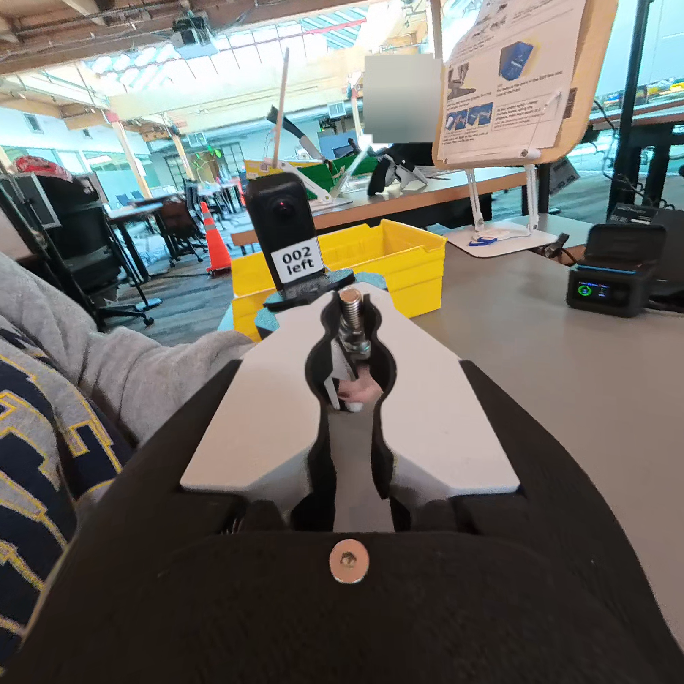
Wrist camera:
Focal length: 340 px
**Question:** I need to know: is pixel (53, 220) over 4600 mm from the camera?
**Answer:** No.

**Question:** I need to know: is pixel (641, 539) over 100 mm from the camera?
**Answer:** Yes.

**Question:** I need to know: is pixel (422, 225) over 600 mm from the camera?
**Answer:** Yes.

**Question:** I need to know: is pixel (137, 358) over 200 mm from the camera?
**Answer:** Yes.

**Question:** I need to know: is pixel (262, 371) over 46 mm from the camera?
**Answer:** Yes.

